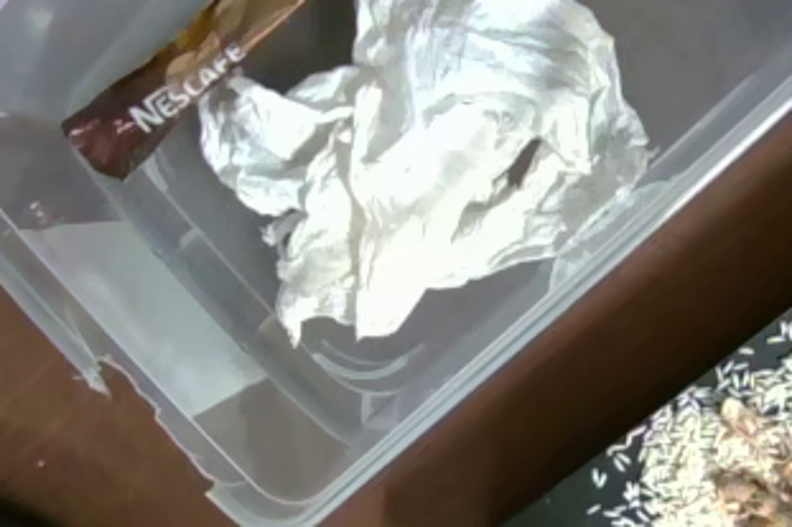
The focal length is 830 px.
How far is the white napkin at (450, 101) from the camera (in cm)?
30.5
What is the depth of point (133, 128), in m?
0.300
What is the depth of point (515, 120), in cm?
28.6
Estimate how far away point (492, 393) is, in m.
0.340
